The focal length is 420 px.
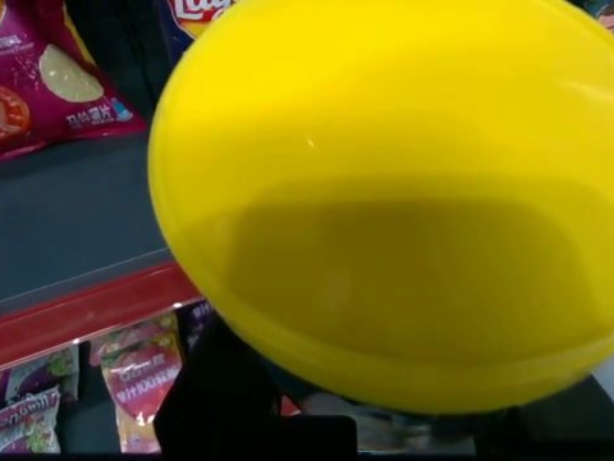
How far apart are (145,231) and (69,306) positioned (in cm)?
7.1

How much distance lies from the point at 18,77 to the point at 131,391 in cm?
45.2

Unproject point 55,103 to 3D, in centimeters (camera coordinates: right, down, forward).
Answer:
(-21.6, -11.0, 37.7)

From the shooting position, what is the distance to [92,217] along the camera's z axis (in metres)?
0.339

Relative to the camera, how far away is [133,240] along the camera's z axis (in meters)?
0.317

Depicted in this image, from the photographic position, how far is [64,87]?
37.6 cm

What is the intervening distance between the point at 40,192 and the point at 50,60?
112 millimetres

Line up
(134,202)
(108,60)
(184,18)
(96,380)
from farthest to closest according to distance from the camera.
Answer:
(96,380), (108,60), (134,202), (184,18)

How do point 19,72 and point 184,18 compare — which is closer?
point 184,18

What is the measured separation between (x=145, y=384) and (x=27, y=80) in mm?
444

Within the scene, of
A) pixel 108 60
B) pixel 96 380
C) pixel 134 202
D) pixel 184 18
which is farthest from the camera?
pixel 96 380

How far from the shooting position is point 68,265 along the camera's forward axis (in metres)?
0.308

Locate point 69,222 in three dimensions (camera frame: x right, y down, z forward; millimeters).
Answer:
(-183, -6, 337)

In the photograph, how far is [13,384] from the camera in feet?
2.200

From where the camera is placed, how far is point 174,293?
307mm

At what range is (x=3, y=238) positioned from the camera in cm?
33.3

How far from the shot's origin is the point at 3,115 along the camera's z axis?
368 millimetres

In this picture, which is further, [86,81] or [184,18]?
[86,81]

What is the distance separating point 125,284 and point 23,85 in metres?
0.206

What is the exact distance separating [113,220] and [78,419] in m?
0.462

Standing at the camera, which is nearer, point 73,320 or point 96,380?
point 73,320

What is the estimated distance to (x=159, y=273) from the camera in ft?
0.974

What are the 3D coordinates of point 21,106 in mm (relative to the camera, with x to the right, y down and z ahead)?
(-240, -104, 369)
